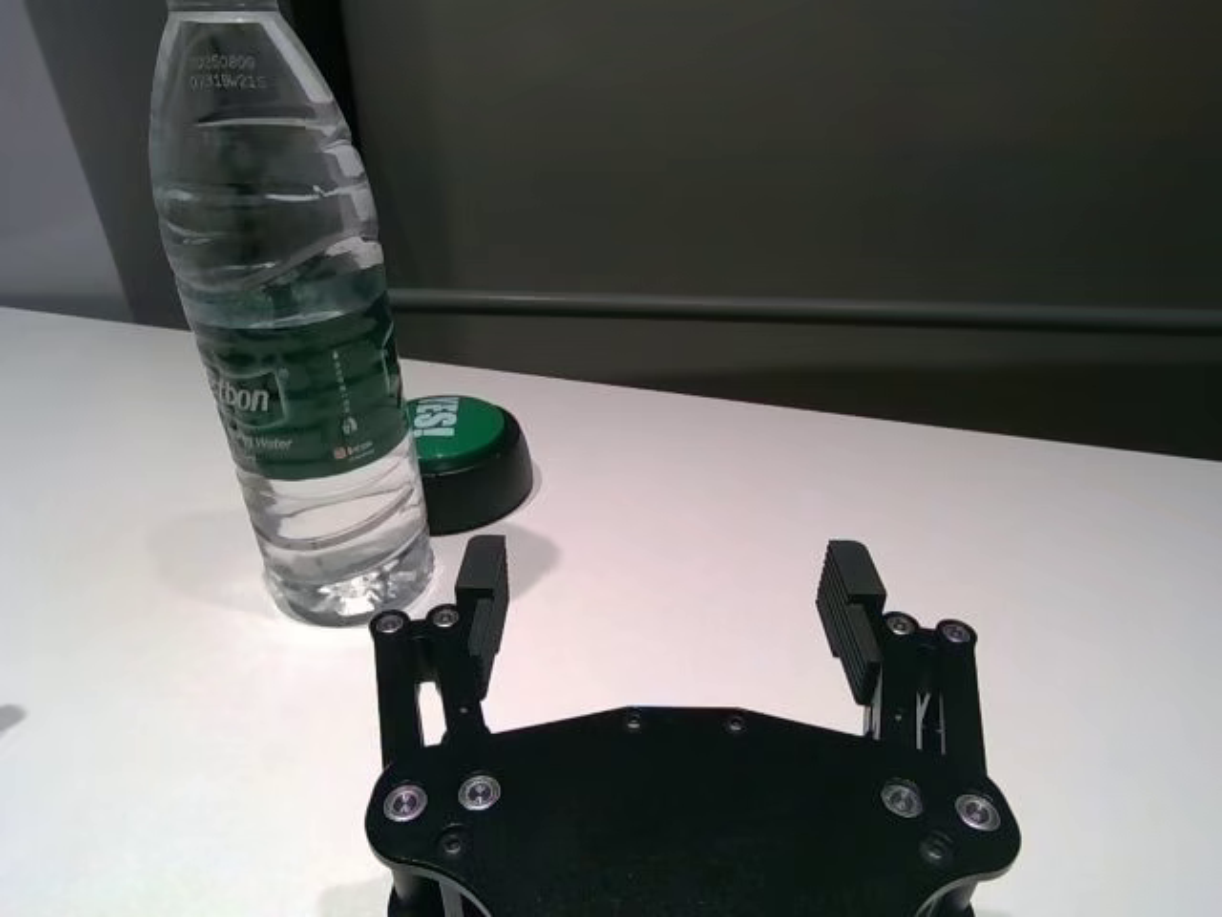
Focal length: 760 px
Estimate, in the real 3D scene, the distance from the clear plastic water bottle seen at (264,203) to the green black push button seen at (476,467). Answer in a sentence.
The Euclidean distance from the clear plastic water bottle seen at (264,203) to the green black push button seen at (476,467) measures 0.152 meters.
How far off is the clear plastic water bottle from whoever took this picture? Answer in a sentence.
From the lens, the clear plastic water bottle is about 0.209 meters away.
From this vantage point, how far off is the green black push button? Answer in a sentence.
The green black push button is at a depth of 0.337 meters.
